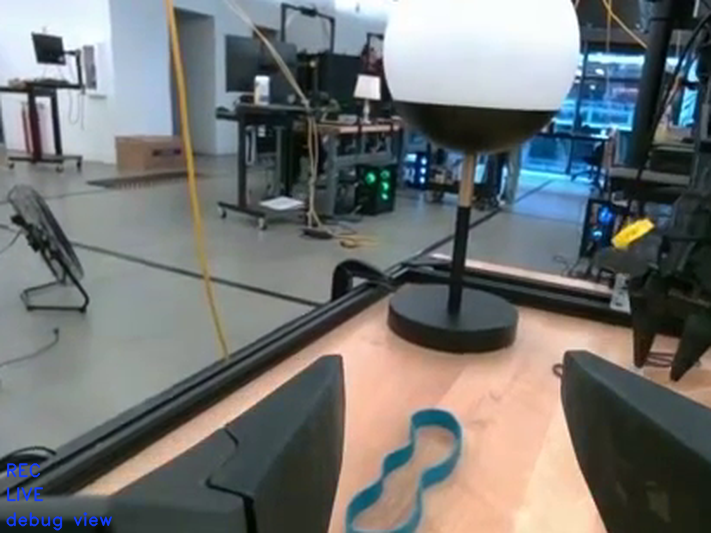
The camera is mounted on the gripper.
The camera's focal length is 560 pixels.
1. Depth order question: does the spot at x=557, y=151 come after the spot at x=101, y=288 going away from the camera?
Yes.
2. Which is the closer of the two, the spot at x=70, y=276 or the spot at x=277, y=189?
Closer: the spot at x=70, y=276
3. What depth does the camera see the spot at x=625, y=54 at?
Its depth is about 4.25 m.
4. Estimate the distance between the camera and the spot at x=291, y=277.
Depth: 3.30 m.
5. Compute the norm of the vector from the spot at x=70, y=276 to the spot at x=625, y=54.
roughly 4.15 m
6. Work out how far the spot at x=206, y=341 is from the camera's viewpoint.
2.44 m from the camera.
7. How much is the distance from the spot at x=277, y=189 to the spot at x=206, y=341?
Just about 2.51 m.
